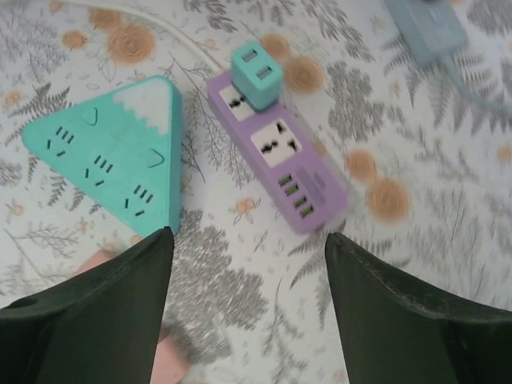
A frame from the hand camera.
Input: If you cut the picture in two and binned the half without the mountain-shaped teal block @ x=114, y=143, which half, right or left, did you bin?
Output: right
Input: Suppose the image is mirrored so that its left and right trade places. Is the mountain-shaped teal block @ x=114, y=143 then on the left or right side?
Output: right
